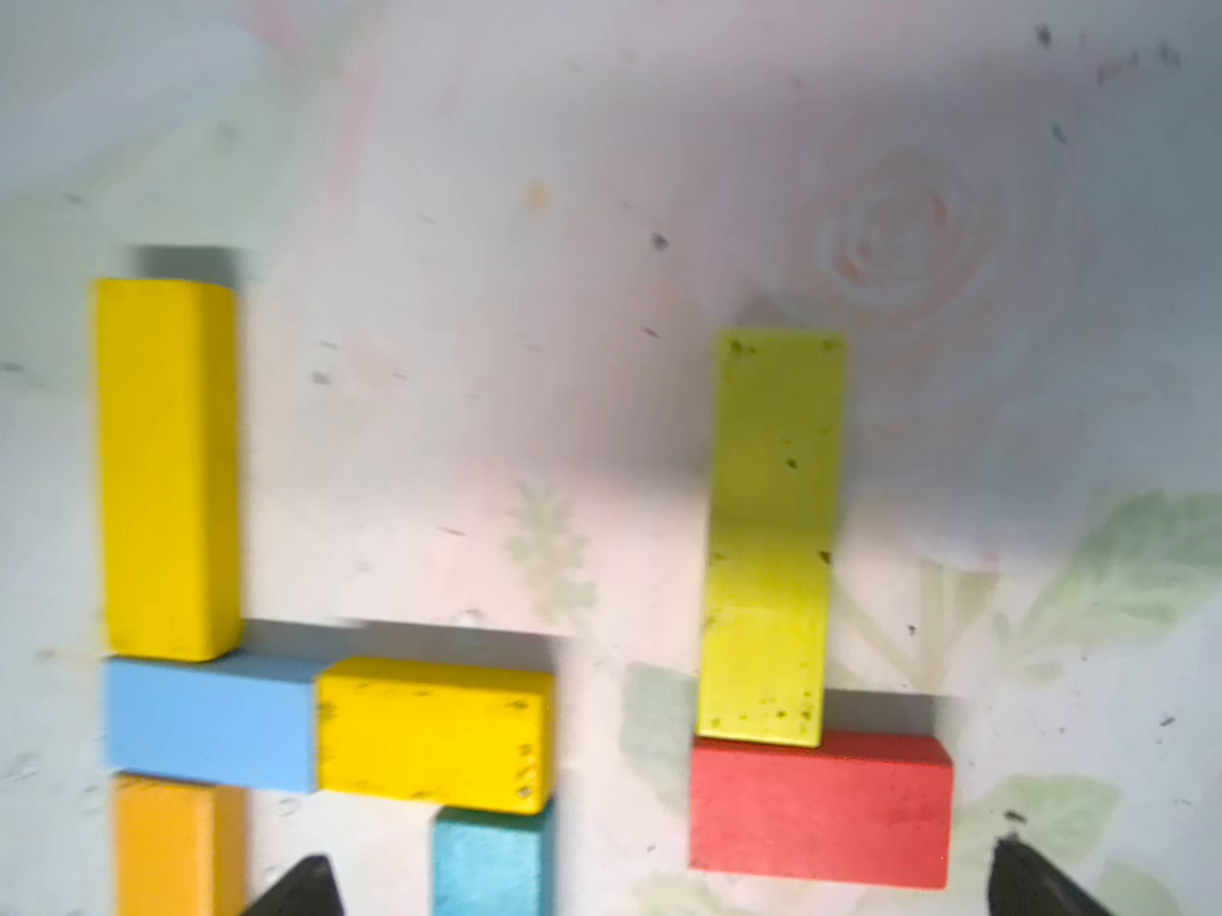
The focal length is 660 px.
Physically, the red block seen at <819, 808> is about 59 millimeters in length.
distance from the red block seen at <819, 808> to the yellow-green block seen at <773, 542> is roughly 59 millimeters
